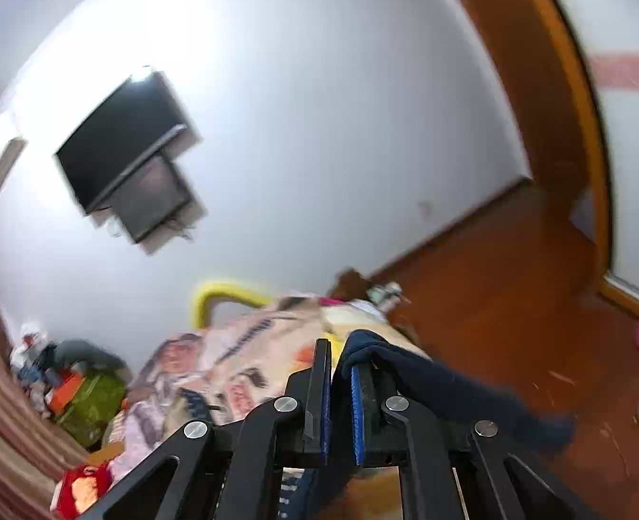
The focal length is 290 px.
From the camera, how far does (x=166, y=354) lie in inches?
31.03

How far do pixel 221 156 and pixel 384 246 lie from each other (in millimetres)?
1003

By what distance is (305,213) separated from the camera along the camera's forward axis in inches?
58.22

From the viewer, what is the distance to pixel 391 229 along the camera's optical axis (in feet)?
5.253

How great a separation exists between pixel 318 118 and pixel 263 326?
1063mm

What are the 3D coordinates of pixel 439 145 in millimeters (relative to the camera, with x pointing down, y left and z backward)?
(-661, -676, -1478)

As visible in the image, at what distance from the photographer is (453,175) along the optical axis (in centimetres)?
155.9

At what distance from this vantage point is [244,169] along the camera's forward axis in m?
1.343

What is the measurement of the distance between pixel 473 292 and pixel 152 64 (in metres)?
1.945

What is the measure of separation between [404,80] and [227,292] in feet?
4.883

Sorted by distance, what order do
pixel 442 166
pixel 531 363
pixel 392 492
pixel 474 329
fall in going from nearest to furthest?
pixel 392 492 → pixel 531 363 → pixel 474 329 → pixel 442 166

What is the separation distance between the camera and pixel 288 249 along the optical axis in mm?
1525

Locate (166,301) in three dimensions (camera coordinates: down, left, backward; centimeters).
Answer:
(22.7, 86.5, -147.6)

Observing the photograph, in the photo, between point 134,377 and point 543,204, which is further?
point 134,377

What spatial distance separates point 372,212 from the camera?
1543 mm

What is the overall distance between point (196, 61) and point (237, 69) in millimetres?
225

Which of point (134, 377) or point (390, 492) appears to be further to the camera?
point (134, 377)

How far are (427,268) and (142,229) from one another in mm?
1525

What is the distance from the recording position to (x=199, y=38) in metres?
1.055

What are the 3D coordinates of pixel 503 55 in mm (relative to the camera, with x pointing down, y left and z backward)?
(-1205, -1033, -1119)

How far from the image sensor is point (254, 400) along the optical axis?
50.7cm

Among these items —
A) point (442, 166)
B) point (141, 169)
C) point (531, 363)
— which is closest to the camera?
point (531, 363)
